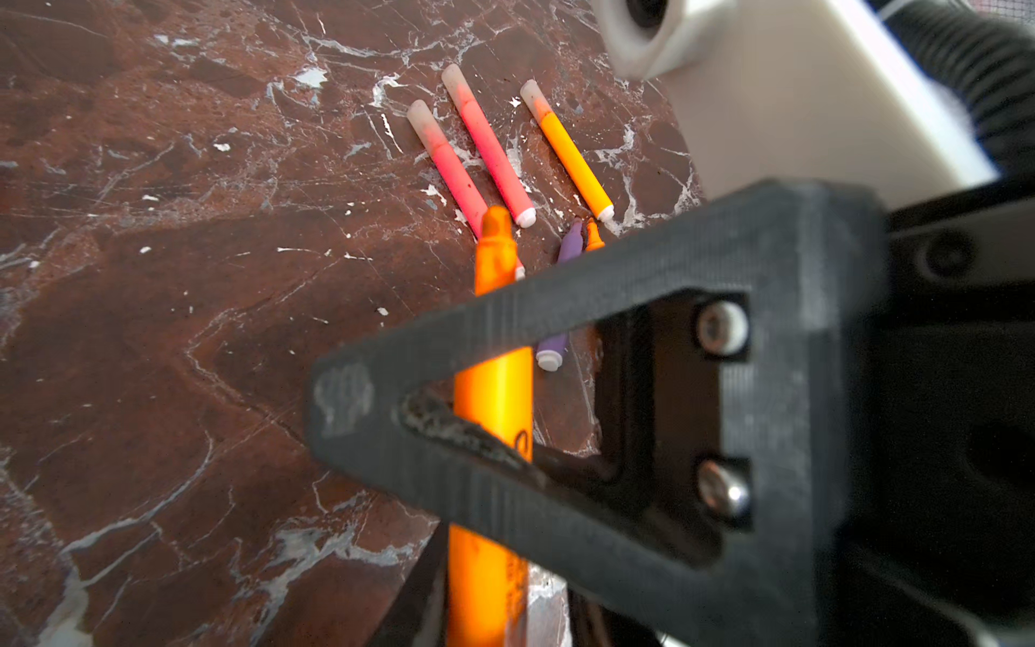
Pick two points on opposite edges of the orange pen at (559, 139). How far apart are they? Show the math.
Physical size ~ 13.5 cm
Edge pixels: (524, 84), (609, 218)
Size in the image = sqrt((609 - 524)**2 + (218 - 84)**2) = 159 px
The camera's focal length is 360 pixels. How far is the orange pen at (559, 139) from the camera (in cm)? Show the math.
Depth = focal length * physical size / size in the image = 360 * 13.5 / 159 = 30.6 cm
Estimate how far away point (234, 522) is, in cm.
13.1
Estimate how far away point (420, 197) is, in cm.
22.7
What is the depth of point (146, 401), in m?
0.135
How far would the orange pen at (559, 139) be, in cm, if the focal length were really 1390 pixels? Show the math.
Depth = focal length * physical size / size in the image = 1390 * 13.5 / 159 = 118.0 cm
